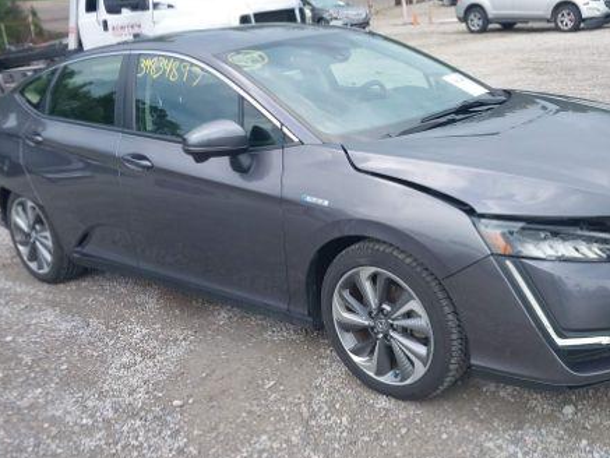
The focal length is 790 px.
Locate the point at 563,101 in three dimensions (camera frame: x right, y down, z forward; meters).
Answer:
(1.44, -0.71, 4.35)

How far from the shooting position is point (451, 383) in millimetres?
3349

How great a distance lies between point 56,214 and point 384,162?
101 inches

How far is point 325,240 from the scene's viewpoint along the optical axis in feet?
11.6

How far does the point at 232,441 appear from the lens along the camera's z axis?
3432mm

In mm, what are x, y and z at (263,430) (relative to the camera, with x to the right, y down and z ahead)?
(-182, 884, 3486)

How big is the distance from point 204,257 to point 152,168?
1.84ft

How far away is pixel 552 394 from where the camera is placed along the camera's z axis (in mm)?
3488

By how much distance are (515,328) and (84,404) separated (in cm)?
212

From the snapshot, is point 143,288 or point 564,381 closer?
point 564,381

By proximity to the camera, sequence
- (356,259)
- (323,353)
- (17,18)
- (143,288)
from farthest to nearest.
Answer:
1. (17,18)
2. (143,288)
3. (323,353)
4. (356,259)

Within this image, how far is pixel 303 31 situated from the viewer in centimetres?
469

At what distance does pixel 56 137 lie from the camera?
4.94 meters

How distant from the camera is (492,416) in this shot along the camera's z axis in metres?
3.37

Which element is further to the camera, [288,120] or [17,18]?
[17,18]

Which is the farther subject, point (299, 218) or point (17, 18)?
point (17, 18)

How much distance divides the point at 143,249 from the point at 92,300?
34.1 inches

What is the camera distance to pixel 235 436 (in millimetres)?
3469

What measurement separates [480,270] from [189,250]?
1.76m

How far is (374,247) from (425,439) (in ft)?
2.70

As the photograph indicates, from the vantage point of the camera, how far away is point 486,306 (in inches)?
120

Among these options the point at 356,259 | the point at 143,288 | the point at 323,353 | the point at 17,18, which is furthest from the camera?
the point at 17,18

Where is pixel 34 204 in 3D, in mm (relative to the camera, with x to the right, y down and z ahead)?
(-1787, -162, 5318)
